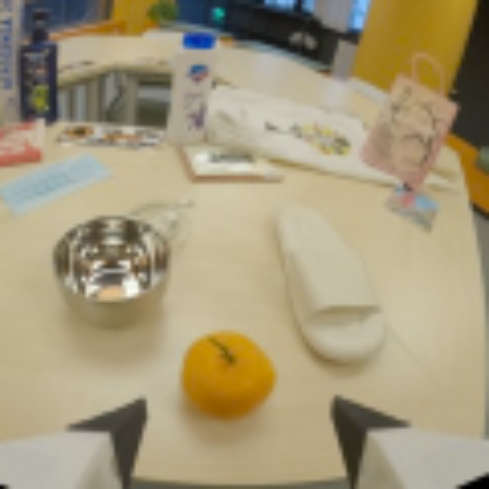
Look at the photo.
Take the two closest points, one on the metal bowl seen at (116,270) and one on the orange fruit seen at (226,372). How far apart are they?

2 inches

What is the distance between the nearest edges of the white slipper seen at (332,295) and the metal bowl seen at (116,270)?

5 inches

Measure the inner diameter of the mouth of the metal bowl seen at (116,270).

4 inches

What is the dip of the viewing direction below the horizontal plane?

40°

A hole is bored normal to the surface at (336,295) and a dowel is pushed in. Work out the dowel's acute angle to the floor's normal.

10°

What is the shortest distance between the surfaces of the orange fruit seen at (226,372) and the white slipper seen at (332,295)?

3 inches

